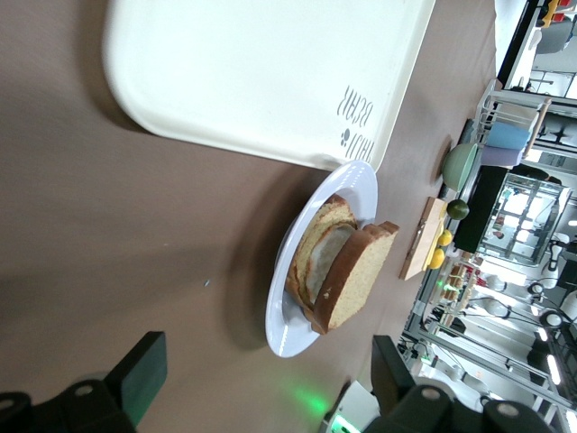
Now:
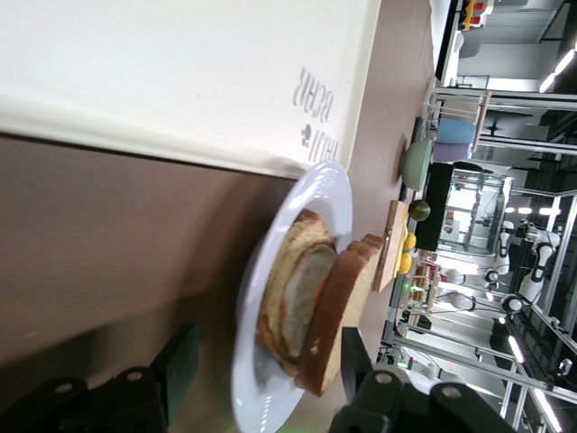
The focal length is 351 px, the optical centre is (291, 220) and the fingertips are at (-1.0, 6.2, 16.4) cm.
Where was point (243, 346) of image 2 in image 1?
[276, 286]
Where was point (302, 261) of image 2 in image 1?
[328, 233]
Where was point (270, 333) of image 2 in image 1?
[297, 281]
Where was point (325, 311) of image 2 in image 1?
[338, 269]
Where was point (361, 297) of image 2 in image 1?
[370, 267]
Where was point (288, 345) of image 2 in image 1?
[309, 293]
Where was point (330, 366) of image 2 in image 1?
[337, 311]
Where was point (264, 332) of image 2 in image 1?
[293, 280]
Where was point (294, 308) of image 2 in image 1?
[317, 267]
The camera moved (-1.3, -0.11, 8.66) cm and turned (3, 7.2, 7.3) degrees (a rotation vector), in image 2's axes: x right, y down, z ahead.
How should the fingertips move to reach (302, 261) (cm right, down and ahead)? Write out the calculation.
Match in image 1: (328, 233)
Lens distortion: small
With the camera's turn undone = (328, 233) rotated by (-3, -7.2, -7.3) degrees = (286, 249)
Disparity in x = 286 − 302 = -16 px
Pixels from centre = 286 − 291 = -5 px
Depth = (focal length × move right − pixels from centre × move ahead) ÷ disparity = (351 × (-1.3) − (-5) × 8.66) ÷ (-16) = (-456.3 − (-43.3)) ÷ (-16) = -413 ÷ (-16) = 25.8 cm
Right of the camera = (x − centre x) × depth ÷ focal length = (302 − 291) × 25.8 ÷ 351 = 0.8 cm
Down from the camera = (y − centre y) × depth ÷ focal length = (261 − 220) × 25.8 ÷ 351 = 3.0 cm
From the fingertips = (right, down, depth) − fingertips = (0.8, 3.0, 25.8) − (-1.0, 6.2, 16.4) = (1.8, -3.2, 9.4) cm
Between the fingers? no
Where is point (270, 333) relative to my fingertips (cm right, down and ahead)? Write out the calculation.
Match in image 1: (297, 281)
Lens distortion: small
With the camera's turn undone = (297, 281) rotated by (-3, -7.2, -7.3) degrees = (262, 302)
Disparity in y = 302 − 333 = -31 px
Pixels from centre = 302 − 220 = 82 px
Depth = (focal length × move down − pixels from centre × move ahead) ÷ disparity = (351 × (-0.11) − 82 × 8.66) ÷ (-31) = (-38.61 − 710.12) ÷ (-31) = -748.73 ÷ (-31) = 24.2 cm
Right of the camera = (x − centre x) × depth ÷ focal length = (270 − 291) × 24.2 ÷ 351 = -1.4 cm
Down from the camera = (y − centre y) × depth ÷ focal length = (333 − 220) × 24.2 ÷ 351 = 7.8 cm
From the fingertips = (right, down, depth) − fingertips = (-1.4, 7.8, 24.2) − (-1.0, 6.2, 16.4) = (-0.4, 1.6, 7.8) cm
Between the fingers? no
